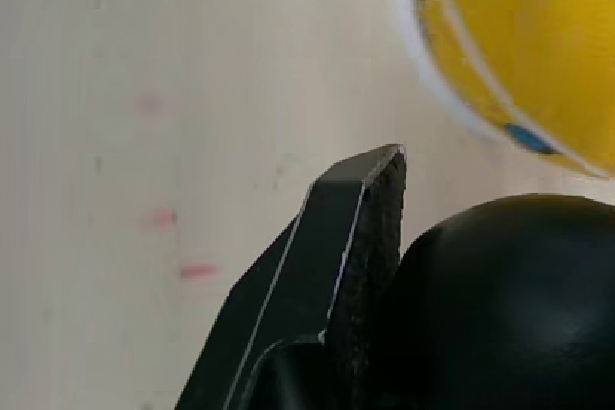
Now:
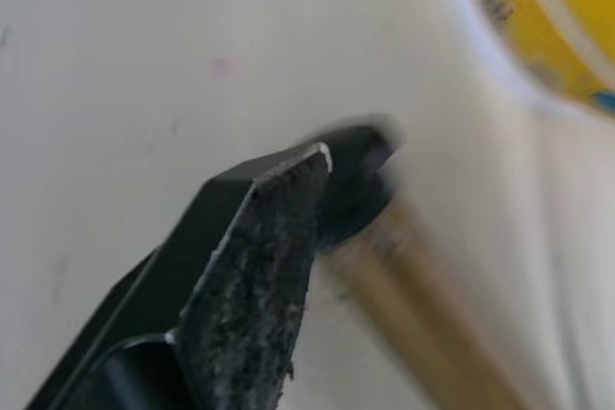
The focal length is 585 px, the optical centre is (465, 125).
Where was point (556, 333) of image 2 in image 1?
hidden
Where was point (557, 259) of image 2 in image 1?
hidden
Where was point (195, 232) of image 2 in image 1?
on the gripper
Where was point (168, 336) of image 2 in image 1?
on the gripper
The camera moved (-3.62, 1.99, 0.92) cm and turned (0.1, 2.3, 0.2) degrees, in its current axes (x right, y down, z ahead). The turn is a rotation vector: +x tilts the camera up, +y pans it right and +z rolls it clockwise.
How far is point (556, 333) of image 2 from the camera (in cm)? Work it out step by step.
Same point in image 1: hidden, so can't triangulate
Estimated depth: about 21.4 cm
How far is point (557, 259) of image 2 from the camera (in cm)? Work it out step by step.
Same point in image 1: hidden, so can't triangulate
Estimated depth: about 22.7 cm
